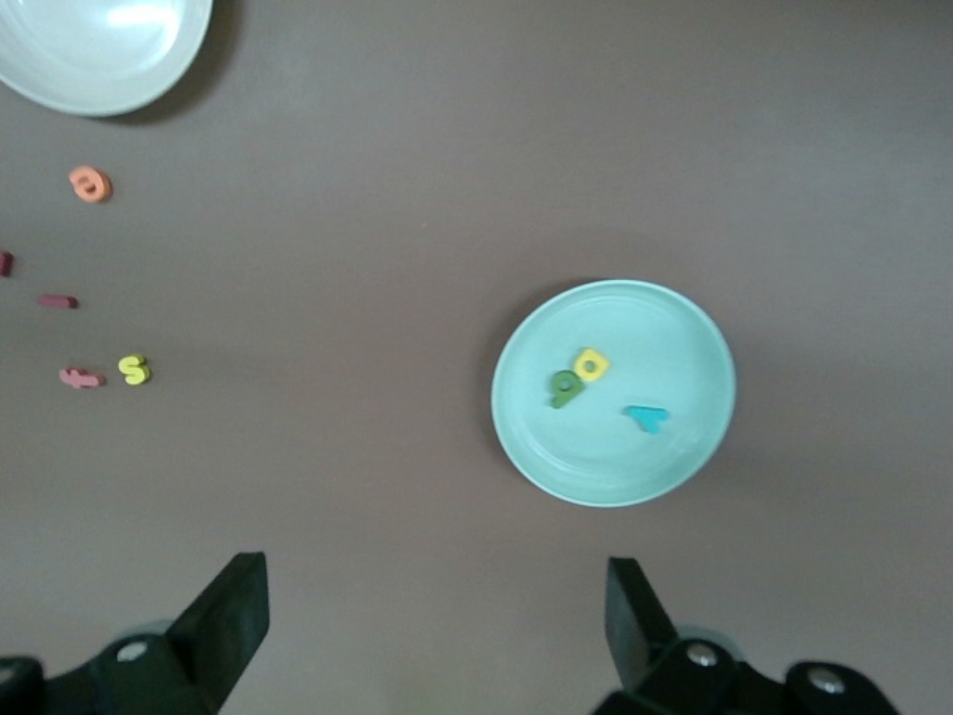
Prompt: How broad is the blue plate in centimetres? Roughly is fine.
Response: 20

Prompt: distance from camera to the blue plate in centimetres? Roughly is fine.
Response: 50

